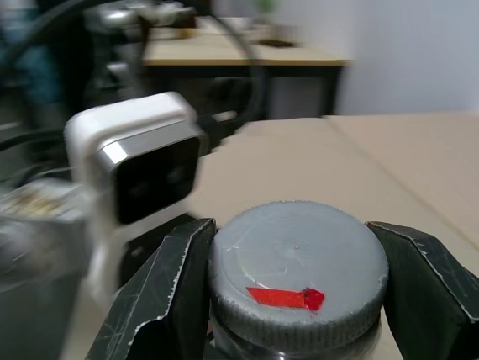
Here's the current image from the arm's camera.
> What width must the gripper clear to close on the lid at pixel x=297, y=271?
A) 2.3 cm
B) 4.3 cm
B
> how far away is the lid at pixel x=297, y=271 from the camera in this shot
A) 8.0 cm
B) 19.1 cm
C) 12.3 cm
A
